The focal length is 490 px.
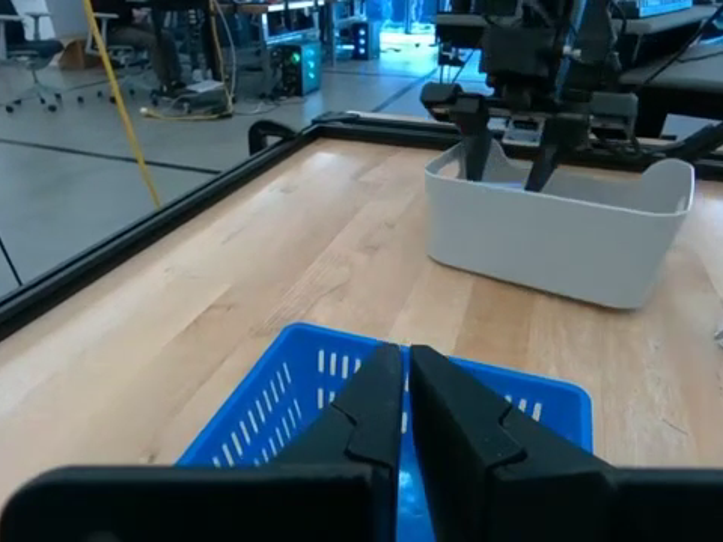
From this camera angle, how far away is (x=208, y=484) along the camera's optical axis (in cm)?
3.5

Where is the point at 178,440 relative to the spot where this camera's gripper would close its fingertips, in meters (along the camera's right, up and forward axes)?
(-0.115, -0.078, 0.169)

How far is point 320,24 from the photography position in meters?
4.36

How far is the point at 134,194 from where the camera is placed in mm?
2591

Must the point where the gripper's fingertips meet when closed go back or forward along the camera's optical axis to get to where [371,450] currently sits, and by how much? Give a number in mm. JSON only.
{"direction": "back", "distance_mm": 49}

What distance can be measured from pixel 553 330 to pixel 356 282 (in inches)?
6.41

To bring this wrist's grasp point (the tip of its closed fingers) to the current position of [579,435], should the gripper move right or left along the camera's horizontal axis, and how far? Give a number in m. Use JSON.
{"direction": "right", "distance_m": 0.084}

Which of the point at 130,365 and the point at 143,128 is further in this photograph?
the point at 143,128

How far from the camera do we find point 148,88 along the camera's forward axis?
3994mm

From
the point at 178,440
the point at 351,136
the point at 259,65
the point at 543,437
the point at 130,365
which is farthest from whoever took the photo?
the point at 259,65

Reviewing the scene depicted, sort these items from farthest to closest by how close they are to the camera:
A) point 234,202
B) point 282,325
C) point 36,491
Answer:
point 234,202, point 282,325, point 36,491

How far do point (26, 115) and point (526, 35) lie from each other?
4774 millimetres

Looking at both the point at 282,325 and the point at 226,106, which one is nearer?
the point at 282,325

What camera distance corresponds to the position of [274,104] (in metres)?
3.80

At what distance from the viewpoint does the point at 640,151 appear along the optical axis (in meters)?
0.65

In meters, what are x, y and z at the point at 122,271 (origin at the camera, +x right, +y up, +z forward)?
(-0.216, -0.001, 0.438)

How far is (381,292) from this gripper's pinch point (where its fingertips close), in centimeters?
29.9

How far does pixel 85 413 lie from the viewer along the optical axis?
0.29 meters

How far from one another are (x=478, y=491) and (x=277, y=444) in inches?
8.45

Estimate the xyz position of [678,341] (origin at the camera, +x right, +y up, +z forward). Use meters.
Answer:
(0.231, -0.051, 0.354)

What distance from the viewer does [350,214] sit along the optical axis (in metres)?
0.54

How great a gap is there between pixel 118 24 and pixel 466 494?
14.679ft

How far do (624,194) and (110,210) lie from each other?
8.154 feet

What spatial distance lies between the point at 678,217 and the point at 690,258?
156 millimetres

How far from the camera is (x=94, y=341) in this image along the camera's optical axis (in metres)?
0.35

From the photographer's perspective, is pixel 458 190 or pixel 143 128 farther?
pixel 143 128

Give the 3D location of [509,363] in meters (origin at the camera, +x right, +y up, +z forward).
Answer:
(0.101, -0.063, 0.333)
